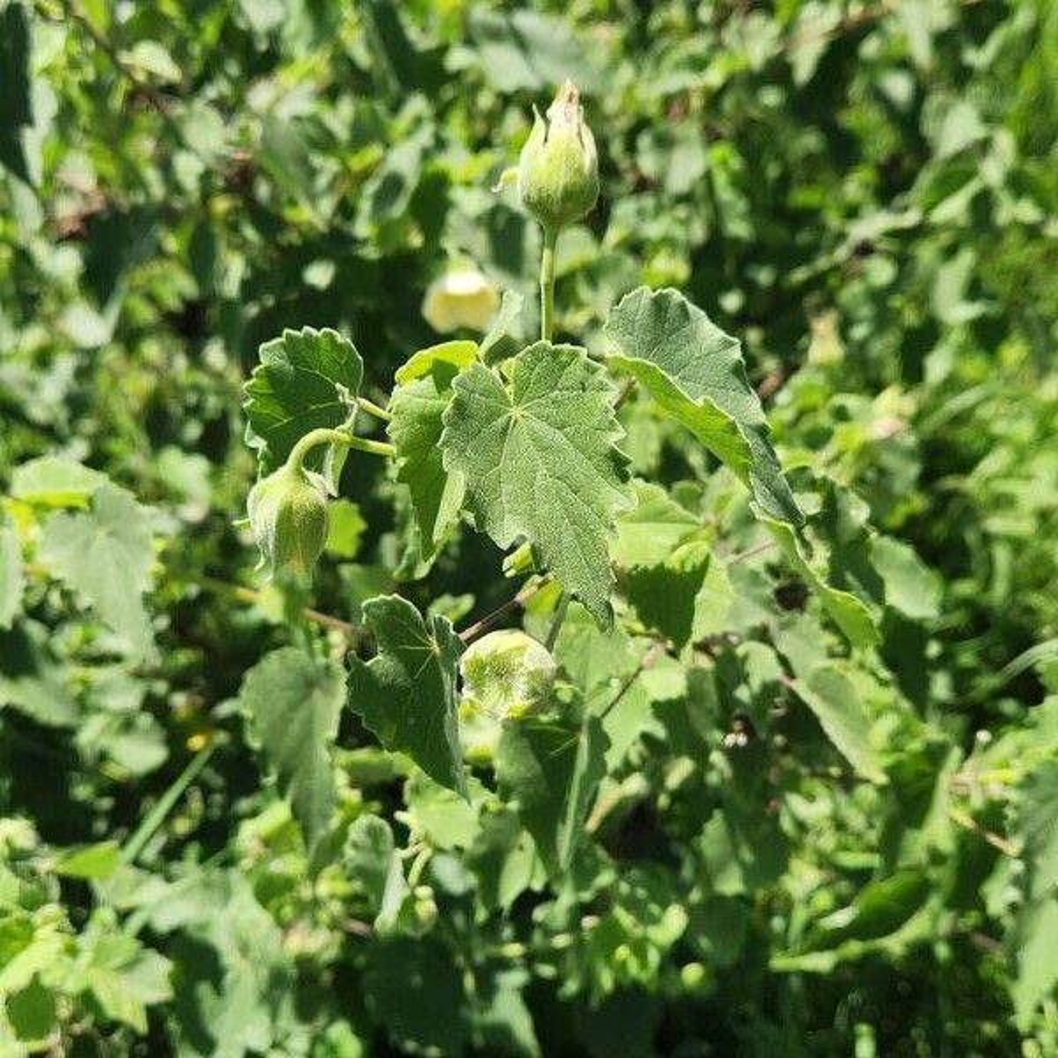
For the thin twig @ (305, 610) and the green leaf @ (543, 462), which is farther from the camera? the thin twig
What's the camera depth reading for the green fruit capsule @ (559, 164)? 25.6 cm
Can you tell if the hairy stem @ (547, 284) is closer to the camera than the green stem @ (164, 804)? yes
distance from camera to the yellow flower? 35.8 cm
